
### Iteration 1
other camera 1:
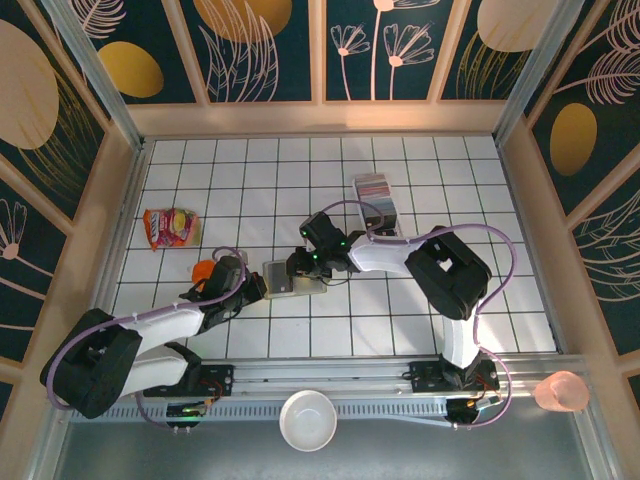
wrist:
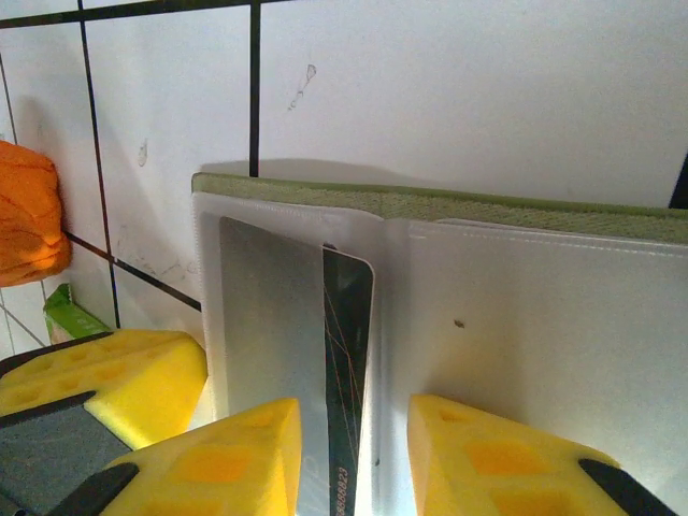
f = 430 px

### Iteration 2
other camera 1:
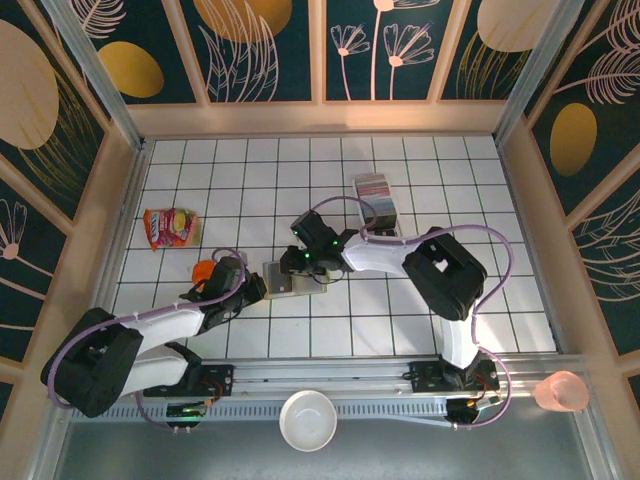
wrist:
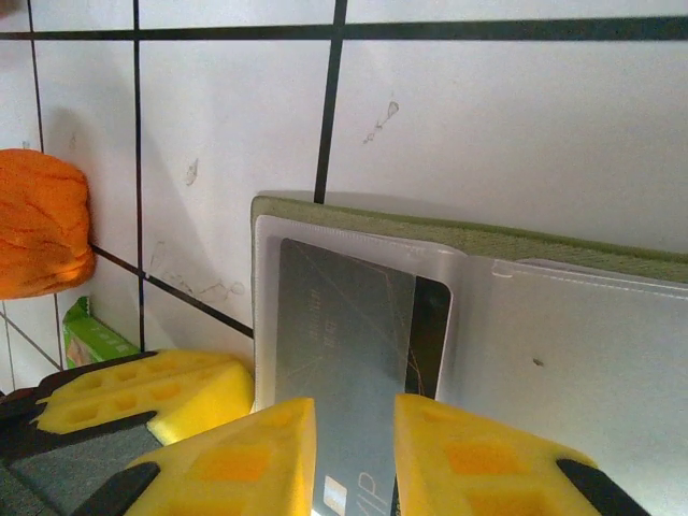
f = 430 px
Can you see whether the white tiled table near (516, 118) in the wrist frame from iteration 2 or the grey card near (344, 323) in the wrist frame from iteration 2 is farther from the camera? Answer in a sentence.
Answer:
Of the two, the white tiled table near (516, 118) in the wrist frame from iteration 2 and the grey card near (344, 323) in the wrist frame from iteration 2, the farther is the grey card.
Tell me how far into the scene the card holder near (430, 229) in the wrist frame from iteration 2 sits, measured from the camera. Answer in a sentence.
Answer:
The depth of the card holder near (430, 229) in the wrist frame from iteration 2 is 10.1 cm.
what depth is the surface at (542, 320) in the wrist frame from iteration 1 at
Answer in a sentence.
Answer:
The surface at (542, 320) in the wrist frame from iteration 1 appears at a camera distance of 7.7 cm.
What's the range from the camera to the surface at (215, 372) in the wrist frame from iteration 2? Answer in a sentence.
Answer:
The range from the camera to the surface at (215, 372) in the wrist frame from iteration 2 is 14.7 cm.
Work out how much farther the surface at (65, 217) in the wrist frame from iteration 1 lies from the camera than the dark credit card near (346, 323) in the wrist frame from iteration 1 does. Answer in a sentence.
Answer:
Compared with the dark credit card near (346, 323) in the wrist frame from iteration 1, the surface at (65, 217) in the wrist frame from iteration 1 is farther from the lens by 12.4 cm.
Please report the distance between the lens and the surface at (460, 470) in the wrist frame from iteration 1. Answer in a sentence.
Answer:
The range from the camera to the surface at (460, 470) in the wrist frame from iteration 1 is 6.2 cm.
